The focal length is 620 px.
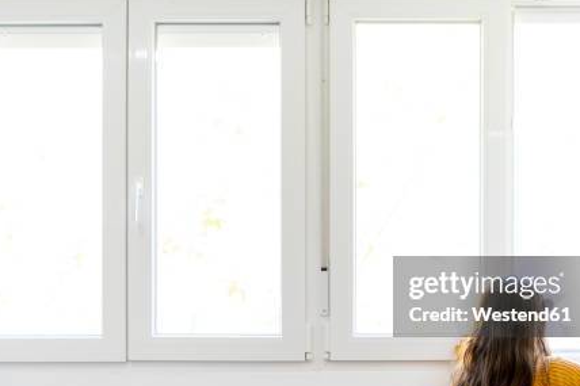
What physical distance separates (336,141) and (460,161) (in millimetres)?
380

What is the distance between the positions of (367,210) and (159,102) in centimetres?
71

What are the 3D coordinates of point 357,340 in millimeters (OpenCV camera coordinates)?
(199, 438, 1821)

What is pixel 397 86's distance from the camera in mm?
1865

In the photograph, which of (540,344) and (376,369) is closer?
(540,344)

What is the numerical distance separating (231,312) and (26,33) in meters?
1.06

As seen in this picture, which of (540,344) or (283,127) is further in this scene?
(283,127)

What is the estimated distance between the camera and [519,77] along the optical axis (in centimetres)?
188

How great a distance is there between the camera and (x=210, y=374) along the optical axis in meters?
1.82

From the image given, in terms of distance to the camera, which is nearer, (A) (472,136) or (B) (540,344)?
(B) (540,344)

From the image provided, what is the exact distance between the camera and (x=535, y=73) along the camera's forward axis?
6.18 feet

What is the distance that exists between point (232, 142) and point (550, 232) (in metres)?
1.02

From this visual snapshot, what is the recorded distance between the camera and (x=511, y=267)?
1.82m

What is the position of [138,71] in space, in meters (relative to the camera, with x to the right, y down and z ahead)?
(-0.45, -0.36, 1.88)

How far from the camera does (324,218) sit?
73.3 inches

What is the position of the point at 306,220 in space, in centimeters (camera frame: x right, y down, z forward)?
(5, 8, 185)

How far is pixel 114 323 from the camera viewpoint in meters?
1.86

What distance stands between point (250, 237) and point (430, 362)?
656mm

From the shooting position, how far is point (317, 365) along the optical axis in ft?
6.05

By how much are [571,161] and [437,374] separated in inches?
30.3

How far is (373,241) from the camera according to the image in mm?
1868
